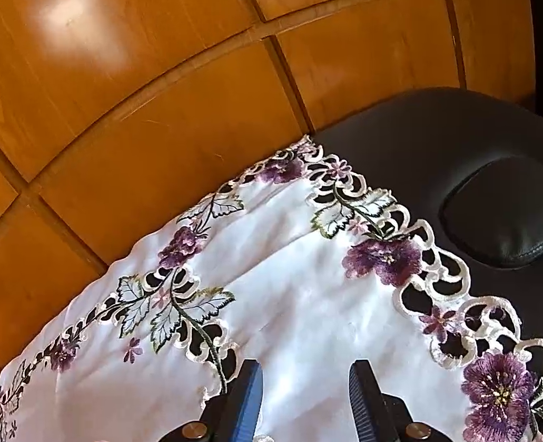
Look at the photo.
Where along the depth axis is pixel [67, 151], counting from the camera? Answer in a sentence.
I'd estimate 0.367 m.
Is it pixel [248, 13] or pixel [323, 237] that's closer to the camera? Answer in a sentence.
The closer one is pixel [323, 237].
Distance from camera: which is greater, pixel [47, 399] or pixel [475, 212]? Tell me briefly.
pixel [47, 399]
